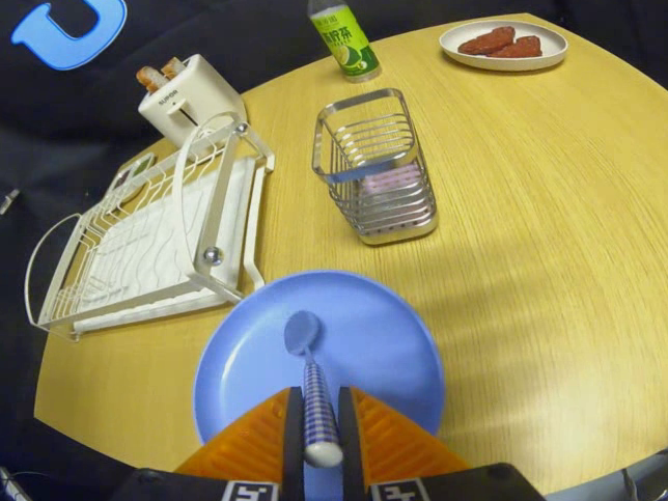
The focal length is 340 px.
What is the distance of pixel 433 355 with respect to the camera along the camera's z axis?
0.185 m

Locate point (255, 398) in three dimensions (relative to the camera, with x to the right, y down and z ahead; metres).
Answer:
(-0.060, 0.131, 0.233)

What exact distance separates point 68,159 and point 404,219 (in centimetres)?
105.6

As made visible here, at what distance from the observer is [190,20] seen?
0.528 metres

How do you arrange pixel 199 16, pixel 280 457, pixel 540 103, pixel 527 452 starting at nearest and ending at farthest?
pixel 280 457 → pixel 527 452 → pixel 540 103 → pixel 199 16

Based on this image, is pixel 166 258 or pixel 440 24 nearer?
pixel 166 258

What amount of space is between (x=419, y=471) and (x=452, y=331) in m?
0.156

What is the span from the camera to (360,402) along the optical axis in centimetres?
12.6

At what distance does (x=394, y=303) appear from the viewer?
0.217 m

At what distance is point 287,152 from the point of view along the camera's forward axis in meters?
0.435

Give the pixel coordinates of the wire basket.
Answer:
[378,166]

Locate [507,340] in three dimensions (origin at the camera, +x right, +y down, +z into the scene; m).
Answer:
(0.116, 0.068, 0.199)

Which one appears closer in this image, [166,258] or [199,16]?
[166,258]

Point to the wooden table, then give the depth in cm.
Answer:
(563, 214), 22.4 cm

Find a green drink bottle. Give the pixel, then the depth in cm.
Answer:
[342,32], 38.9 cm

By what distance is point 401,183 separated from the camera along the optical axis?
0.737ft

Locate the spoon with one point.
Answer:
(311,369)

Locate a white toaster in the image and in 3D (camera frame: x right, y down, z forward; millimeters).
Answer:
(189,93), at (-214, -272, 426)

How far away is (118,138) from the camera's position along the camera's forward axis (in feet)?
2.512

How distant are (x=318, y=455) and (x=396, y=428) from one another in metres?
0.030

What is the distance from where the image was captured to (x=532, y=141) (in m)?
0.273

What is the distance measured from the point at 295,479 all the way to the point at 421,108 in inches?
16.71

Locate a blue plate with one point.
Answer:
(367, 339)
